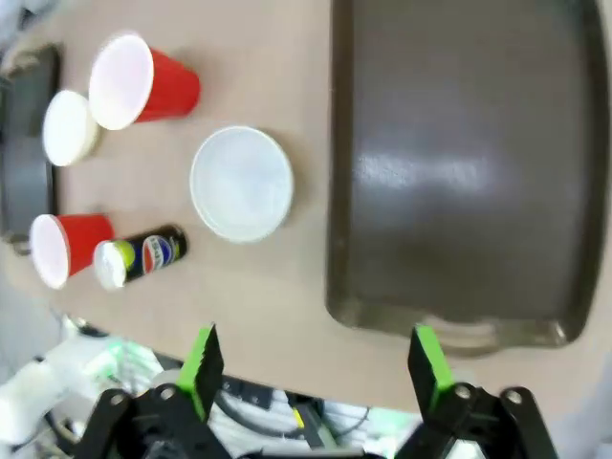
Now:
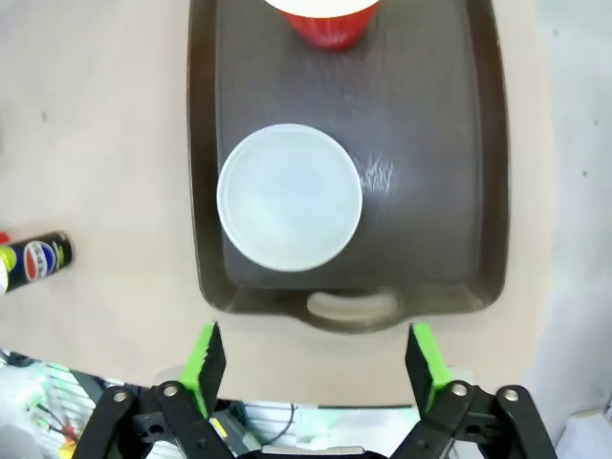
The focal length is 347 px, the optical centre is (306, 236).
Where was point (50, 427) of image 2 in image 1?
hidden
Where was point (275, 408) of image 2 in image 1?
[351, 405]
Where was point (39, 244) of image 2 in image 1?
[157, 239]
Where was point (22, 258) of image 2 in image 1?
[140, 253]
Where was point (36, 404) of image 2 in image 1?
[107, 376]
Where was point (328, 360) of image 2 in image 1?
hidden
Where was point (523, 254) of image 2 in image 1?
[604, 301]
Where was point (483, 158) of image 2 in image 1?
[587, 212]
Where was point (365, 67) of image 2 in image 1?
[499, 113]
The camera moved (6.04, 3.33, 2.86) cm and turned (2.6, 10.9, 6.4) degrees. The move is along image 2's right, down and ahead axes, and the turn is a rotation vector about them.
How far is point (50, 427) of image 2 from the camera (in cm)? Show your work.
Match in image 1: hidden, so can't triangulate
Estimated depth ≈ 55.8 cm
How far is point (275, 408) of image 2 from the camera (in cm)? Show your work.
Match in image 1: (351, 405)
Lens distortion: too large to triangulate
Estimated depth ≈ 54.0 cm
